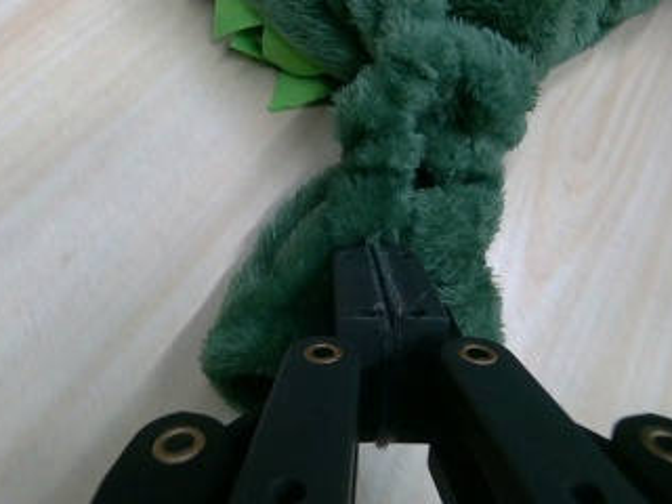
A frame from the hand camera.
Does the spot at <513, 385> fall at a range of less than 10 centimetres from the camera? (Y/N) Y
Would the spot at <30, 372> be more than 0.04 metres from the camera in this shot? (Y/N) Y
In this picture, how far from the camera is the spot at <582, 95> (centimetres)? 16.7 centimetres
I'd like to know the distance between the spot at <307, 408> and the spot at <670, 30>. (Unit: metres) 0.234 metres
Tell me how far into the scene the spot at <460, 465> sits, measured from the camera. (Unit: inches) 2.6 inches
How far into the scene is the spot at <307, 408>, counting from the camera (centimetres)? 5.7 centimetres
